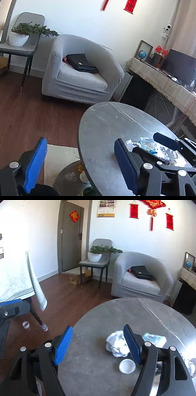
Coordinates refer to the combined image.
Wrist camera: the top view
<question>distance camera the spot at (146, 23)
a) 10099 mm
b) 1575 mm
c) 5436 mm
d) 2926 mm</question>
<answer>b</answer>
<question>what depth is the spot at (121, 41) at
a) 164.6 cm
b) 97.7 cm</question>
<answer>a</answer>
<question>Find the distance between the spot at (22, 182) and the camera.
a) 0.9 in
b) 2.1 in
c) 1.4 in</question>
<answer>b</answer>
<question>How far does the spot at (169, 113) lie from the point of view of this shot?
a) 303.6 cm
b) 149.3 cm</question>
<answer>b</answer>
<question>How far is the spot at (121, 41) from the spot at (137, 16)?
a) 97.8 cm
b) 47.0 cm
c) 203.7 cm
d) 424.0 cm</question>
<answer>b</answer>
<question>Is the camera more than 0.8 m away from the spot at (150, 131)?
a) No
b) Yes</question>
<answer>a</answer>
